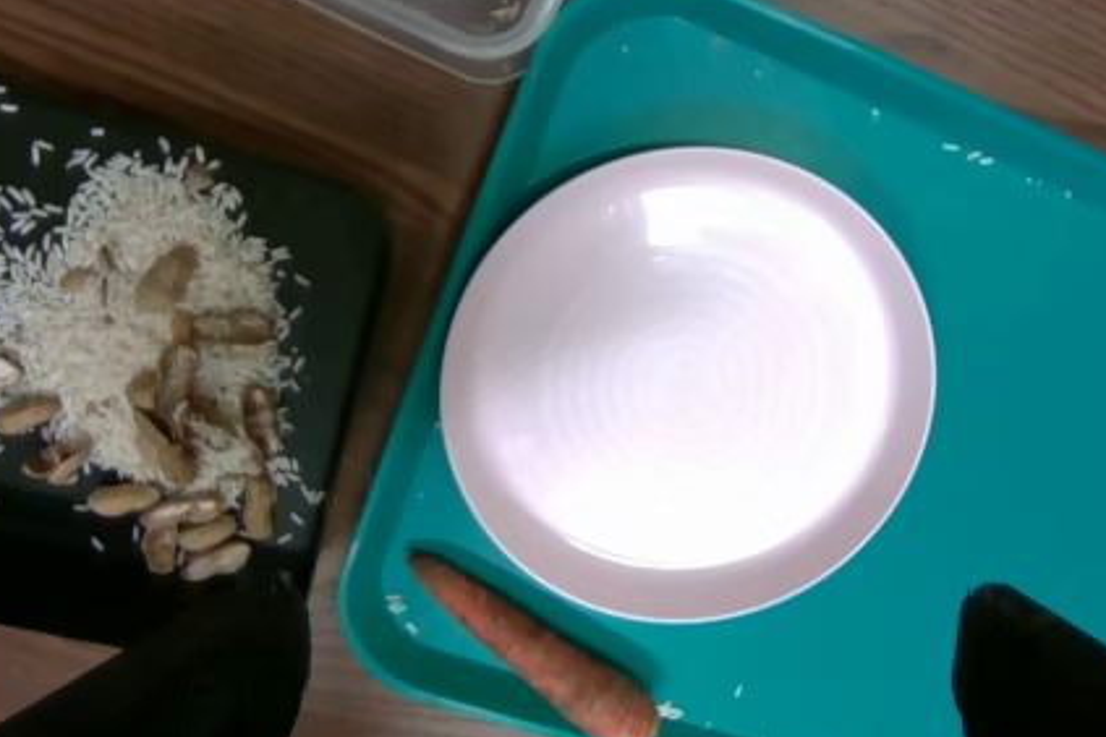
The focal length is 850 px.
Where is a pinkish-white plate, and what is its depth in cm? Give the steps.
Position in the image: (688, 369)
Endpoints: (443, 385), (934, 385)
Size in the image = 934 - 443 = 491 px
Physical size ~ 18.7 cm
Depth = focal length * physical size / size in the image = 850 * 18.7 / 491 = 32.4 cm
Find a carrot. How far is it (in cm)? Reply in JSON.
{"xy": [589, 691], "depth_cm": 34.2}
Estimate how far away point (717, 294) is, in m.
0.33
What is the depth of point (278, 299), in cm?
31.6
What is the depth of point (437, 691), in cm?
34.5
